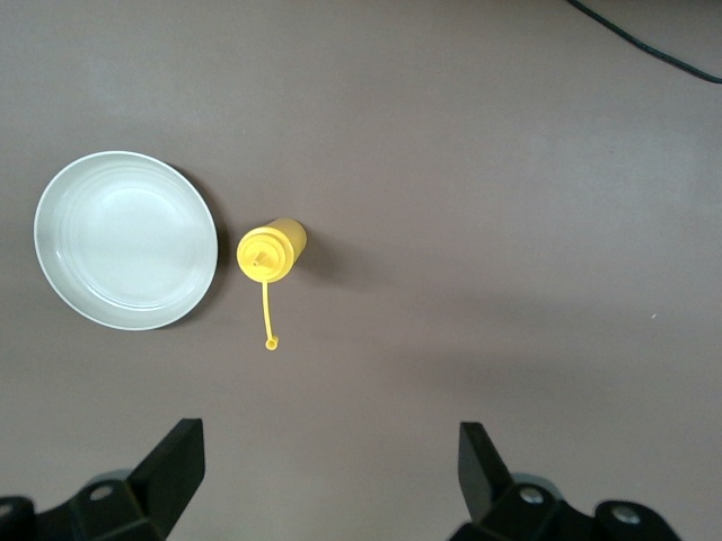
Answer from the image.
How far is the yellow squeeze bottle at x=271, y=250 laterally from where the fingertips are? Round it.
left: 6 centimeters
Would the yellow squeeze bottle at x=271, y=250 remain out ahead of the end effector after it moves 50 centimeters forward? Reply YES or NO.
NO
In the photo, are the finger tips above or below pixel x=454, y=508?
above
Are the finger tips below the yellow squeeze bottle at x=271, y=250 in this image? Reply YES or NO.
YES
